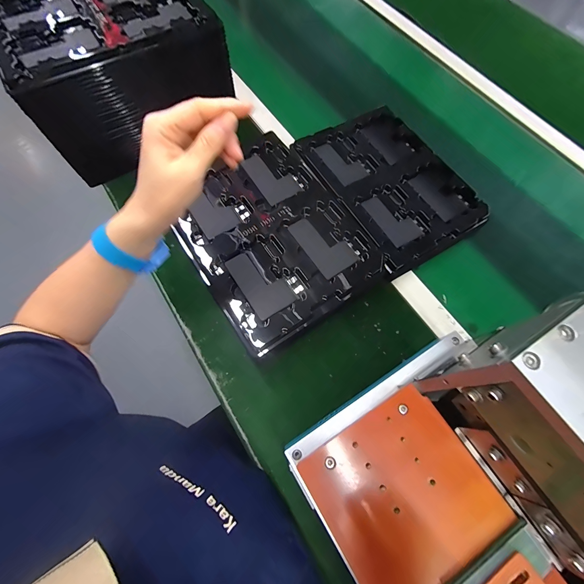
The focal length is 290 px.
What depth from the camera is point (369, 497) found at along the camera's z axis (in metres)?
0.26

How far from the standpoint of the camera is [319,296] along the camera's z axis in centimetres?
36.7

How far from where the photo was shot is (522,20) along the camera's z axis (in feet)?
2.35

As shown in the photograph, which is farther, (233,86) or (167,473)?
(233,86)

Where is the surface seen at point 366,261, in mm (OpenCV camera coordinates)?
(98, -40, 386)

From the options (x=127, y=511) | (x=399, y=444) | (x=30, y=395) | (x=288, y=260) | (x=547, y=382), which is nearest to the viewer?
(x=547, y=382)

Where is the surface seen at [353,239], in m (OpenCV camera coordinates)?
(0.085, -0.073, 0.405)

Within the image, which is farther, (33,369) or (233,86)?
(233,86)

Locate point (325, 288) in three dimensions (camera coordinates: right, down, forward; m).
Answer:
(0.042, -0.004, 0.372)

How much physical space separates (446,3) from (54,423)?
1.18 m

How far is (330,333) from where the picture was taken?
41.8 centimetres

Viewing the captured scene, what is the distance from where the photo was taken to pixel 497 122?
21.89 inches

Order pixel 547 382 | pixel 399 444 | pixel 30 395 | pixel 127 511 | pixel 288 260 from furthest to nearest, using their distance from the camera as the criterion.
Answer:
pixel 288 260, pixel 399 444, pixel 30 395, pixel 127 511, pixel 547 382

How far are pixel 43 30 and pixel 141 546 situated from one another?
60.8 cm

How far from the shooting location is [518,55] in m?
0.74

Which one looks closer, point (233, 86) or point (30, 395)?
point (30, 395)

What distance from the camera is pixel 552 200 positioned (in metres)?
0.52

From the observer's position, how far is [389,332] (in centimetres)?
42.0

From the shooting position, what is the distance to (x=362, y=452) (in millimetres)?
269

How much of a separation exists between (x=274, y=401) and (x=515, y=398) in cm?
27.5

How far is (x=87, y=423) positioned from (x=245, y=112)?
283mm

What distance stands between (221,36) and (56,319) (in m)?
0.46

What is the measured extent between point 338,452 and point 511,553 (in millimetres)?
147
